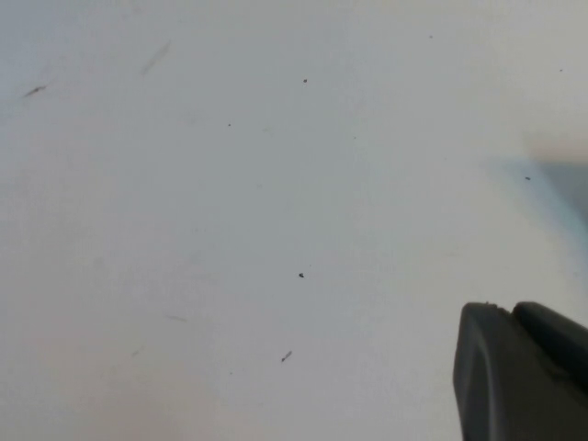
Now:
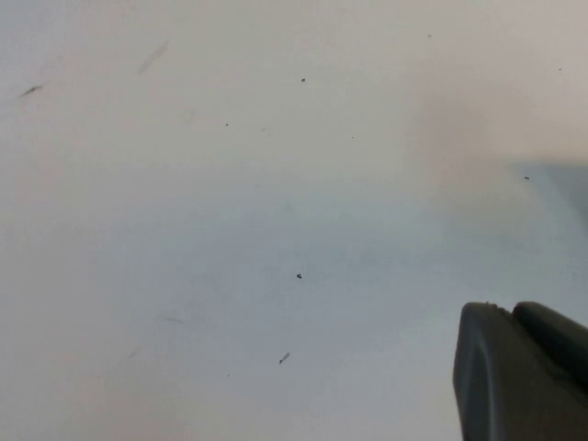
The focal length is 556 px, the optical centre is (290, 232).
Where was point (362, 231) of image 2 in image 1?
[363, 230]
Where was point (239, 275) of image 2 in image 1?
[241, 274]
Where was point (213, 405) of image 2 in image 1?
[215, 403]
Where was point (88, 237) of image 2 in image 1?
[91, 237]
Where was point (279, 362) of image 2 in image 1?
[281, 360]
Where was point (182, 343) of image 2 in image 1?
[184, 341]
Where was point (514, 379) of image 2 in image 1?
on the gripper
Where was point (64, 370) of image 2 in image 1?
[68, 369]
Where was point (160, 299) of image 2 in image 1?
[162, 298]
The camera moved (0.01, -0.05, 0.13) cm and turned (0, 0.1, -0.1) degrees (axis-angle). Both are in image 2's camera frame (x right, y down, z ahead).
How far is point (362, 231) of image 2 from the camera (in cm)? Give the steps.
In image 1: (363, 230)
Lens distortion: small
Without the rotation = (363, 230) rotated by (0, -0.1, 0.1) degrees = (362, 230)
Parallax in y = 230 - 231 = -1 px, too small to triangulate
Depth ≈ 25.7 cm
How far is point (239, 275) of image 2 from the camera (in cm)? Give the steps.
In image 1: (241, 274)
Lens distortion: small
Without the rotation = (241, 274) rotated by (0, -0.1, 0.1) degrees = (240, 274)
Parallax in x = 240 - 239 = 1 px, too small to triangulate
Depth ≈ 24.6 cm
